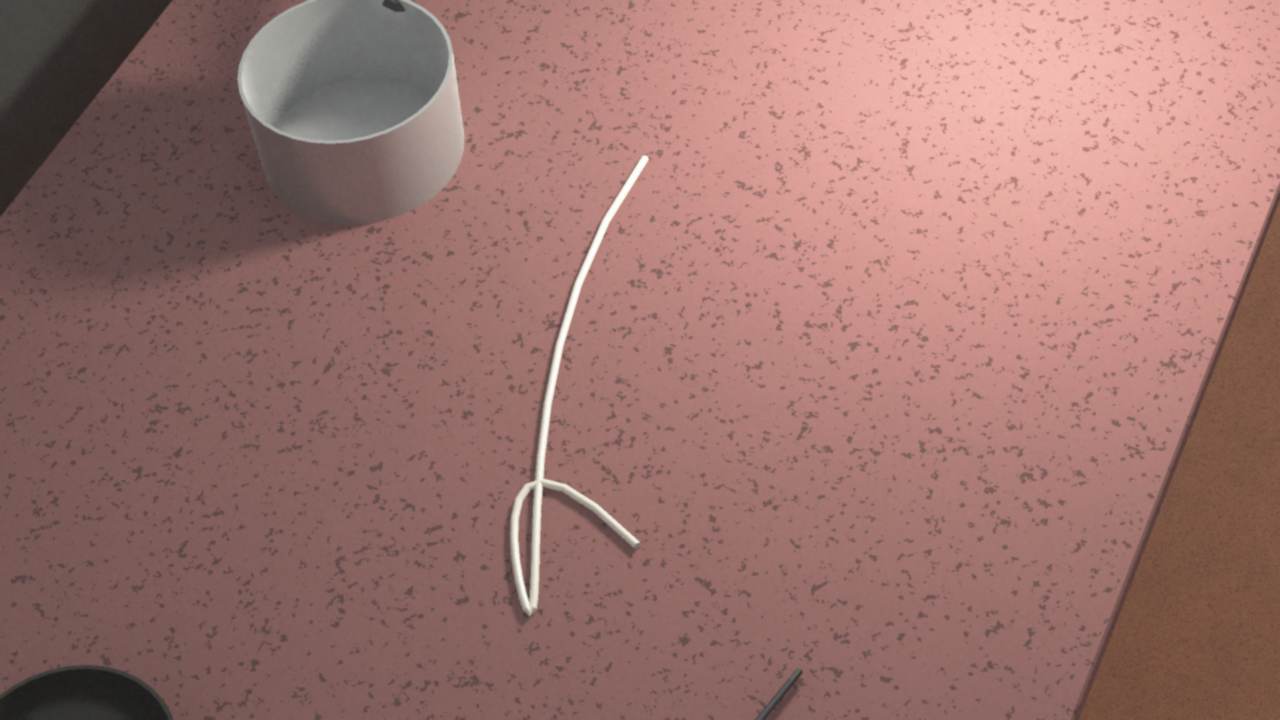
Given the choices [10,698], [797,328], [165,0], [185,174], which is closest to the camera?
[10,698]

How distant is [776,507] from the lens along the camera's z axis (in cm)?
177.5

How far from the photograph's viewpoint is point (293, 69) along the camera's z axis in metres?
2.037

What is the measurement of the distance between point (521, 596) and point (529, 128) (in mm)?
461

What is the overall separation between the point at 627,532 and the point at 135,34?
33.53 inches

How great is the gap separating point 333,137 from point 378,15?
0.347ft

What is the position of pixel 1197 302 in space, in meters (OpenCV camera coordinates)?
(0.418, -0.043, 1.867)

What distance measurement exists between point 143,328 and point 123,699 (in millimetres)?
354

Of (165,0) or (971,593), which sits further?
(165,0)

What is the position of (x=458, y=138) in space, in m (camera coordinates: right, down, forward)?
(-0.145, -0.178, 1.995)

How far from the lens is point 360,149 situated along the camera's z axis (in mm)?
1909

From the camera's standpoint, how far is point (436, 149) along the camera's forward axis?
1958 millimetres

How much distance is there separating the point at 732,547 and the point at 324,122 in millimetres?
544

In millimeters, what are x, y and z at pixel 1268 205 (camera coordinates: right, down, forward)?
(486, -119, 1923)

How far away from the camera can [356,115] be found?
2047mm

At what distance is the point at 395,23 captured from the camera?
202.1 cm

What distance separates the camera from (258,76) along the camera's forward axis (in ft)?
6.554

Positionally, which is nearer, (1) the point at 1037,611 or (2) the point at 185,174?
(1) the point at 1037,611

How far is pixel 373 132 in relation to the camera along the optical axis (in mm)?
2034

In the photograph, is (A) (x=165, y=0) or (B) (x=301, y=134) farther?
(A) (x=165, y=0)

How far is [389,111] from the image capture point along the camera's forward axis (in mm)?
2048

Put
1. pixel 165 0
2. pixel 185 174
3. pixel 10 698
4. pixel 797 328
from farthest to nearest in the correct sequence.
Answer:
1. pixel 165 0
2. pixel 185 174
3. pixel 797 328
4. pixel 10 698

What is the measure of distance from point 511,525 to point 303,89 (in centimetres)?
48.2
